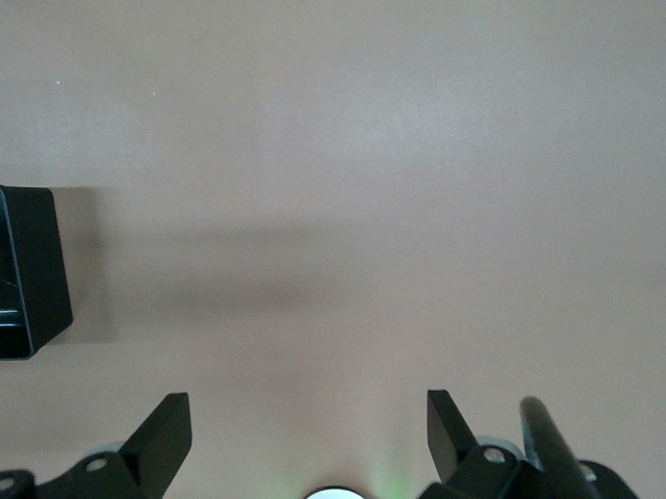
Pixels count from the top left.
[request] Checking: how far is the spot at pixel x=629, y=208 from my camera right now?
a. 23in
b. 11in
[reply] a. 23in
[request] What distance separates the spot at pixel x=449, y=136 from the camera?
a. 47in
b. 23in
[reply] b. 23in
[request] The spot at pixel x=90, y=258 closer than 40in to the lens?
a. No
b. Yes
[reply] b. Yes
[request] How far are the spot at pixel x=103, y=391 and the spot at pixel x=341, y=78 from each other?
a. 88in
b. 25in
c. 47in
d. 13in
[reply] b. 25in
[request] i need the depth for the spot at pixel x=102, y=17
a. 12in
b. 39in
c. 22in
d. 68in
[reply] c. 22in
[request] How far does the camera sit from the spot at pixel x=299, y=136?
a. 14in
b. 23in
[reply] b. 23in
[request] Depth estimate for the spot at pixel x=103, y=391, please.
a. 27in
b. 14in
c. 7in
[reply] a. 27in
